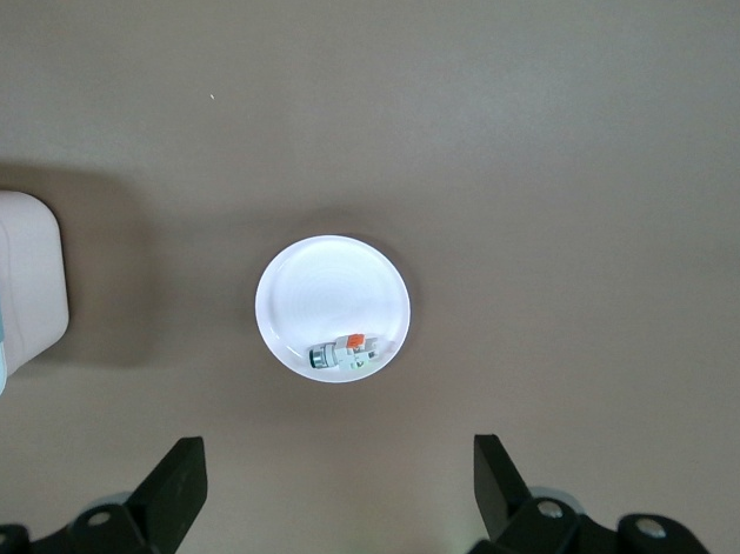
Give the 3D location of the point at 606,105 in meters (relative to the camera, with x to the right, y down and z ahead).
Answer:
(0.249, -0.181, 0.475)

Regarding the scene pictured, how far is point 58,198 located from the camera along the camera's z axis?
543 millimetres

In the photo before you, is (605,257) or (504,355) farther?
(504,355)

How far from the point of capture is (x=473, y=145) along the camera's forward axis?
49.5cm

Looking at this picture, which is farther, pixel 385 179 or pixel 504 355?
pixel 504 355

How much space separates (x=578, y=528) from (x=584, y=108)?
48.0 centimetres

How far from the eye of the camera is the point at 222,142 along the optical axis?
1.683ft

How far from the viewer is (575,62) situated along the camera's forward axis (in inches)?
18.36

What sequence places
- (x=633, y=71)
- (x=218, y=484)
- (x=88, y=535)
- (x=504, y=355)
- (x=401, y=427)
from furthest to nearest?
(x=218, y=484) > (x=401, y=427) > (x=504, y=355) > (x=633, y=71) > (x=88, y=535)

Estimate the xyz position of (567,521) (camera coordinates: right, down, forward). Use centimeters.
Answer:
(4.3, 5.4, 9.9)

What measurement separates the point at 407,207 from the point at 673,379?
38.7 cm

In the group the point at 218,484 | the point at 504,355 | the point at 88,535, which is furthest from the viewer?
the point at 218,484

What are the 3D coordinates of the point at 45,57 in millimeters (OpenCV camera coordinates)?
(-360, -244, 501)

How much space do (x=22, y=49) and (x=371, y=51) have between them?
15.20 inches

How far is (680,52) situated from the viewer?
457 mm

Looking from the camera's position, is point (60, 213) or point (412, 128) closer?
point (412, 128)

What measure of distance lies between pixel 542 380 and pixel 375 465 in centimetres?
24.7

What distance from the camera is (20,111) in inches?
20.39

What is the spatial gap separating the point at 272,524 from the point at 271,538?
0.085 feet

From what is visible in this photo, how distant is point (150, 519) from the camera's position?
11.4 cm

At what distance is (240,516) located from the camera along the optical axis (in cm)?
65.3

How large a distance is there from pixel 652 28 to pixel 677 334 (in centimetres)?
33.8

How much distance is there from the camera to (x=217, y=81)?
496 millimetres
